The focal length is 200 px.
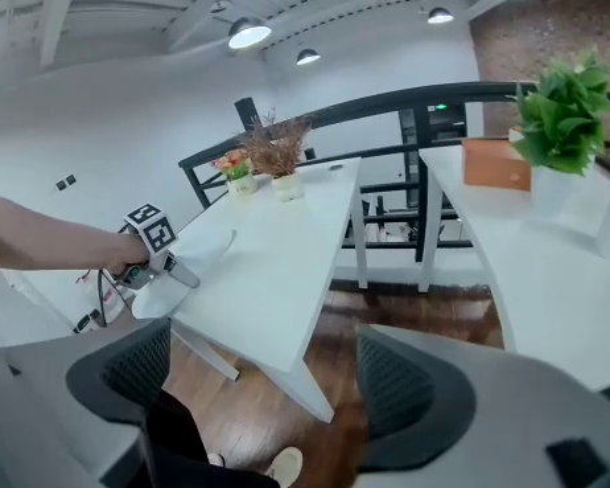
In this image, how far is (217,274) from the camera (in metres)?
0.42

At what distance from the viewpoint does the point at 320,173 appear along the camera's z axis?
2.490 ft

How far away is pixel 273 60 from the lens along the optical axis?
4266 millimetres

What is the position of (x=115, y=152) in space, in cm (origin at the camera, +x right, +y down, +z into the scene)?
(-222.6, -108.3, 156.3)

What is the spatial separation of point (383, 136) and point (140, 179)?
569.1cm

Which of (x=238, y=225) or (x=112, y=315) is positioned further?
(x=112, y=315)

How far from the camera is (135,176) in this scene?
185.5cm

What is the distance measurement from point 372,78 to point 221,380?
20.713ft

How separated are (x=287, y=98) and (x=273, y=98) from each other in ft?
1.29

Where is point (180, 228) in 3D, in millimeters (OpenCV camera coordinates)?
(-1830, -216, 2561)

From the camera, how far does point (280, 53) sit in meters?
4.13

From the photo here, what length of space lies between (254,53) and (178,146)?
395.1 centimetres

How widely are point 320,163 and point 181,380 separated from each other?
1447 millimetres

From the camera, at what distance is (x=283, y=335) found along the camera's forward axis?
0.27 metres

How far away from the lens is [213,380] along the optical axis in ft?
3.04

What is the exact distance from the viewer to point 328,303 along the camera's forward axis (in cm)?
123.2

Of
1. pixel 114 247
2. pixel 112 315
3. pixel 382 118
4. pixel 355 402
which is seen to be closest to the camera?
pixel 114 247

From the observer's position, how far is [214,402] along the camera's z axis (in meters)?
0.82

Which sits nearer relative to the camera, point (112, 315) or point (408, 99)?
point (408, 99)

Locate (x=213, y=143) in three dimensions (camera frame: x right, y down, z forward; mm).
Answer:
(-1596, -1809, 3040)

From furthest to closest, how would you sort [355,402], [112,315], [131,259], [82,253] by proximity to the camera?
[112,315]
[355,402]
[131,259]
[82,253]

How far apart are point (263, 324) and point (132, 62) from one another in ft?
11.65

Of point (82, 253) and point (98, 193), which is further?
point (98, 193)
